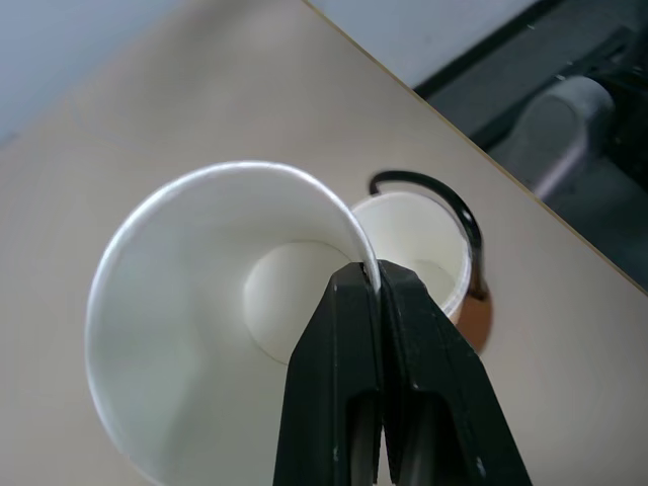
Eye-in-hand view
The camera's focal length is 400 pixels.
Question: Who is nearer to the camera, the spot at pixel <293, 15> or the spot at pixel <397, 296>?
[A] the spot at pixel <397, 296>
[B] the spot at pixel <293, 15>
Answer: A

Question: Is the spot at pixel <110, 347> further back in the scene than the spot at pixel <417, 324>?
[A] Yes
[B] No
Answer: A

Question: Which has the larger distance to the camera, the spot at pixel <493, 189> or the spot at pixel <617, 123>?
[A] the spot at pixel <617, 123>
[B] the spot at pixel <493, 189>
Answer: A

Question: Under 20 cm from the camera, the spot at pixel <236, 262>?
[A] No
[B] Yes
Answer: B

